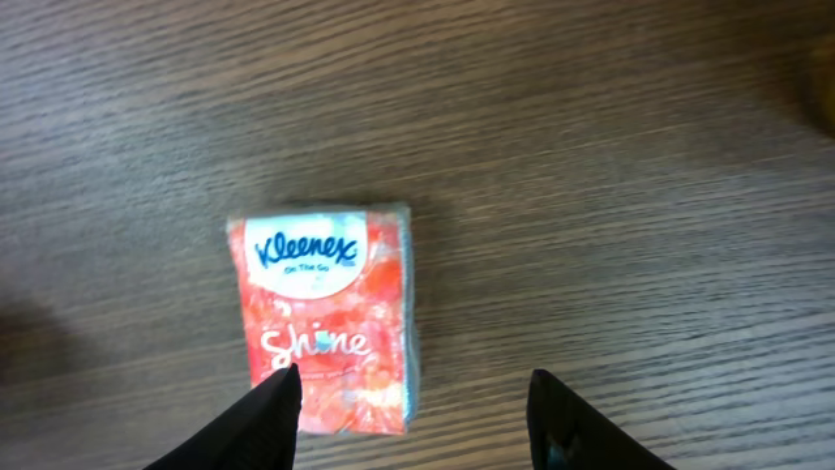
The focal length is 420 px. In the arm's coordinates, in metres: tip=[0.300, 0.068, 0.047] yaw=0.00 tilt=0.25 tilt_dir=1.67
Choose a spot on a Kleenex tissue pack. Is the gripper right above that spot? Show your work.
Kleenex tissue pack: at (324, 313)
Spot straight below the gripper: (416, 325)
Offset right in the image ≈ -0.027 m
Offset up in the image ≈ 0.005 m
Image right, in the arm's axes = (cos(yaw), sin(yaw)) = (cos(0.00), sin(0.00)) = (1.000, 0.000)
Image up, in the arm's axes = (-sin(yaw), cos(yaw)) = (0.000, 1.000)
Move = offset right × image right + offset up × image up = -0.027 × (1.000, 0.000) + 0.005 × (0.000, 1.000) = (-0.027, 0.005) m
Target = tip + move = (0.300, 0.068) + (-0.027, 0.005) = (0.273, 0.073) m
Distance to move = √((-0.027)² + 0.005²) = 0.027 m
Lined up (within 0.02 m)? 0.027 ≥ 0.02, so no
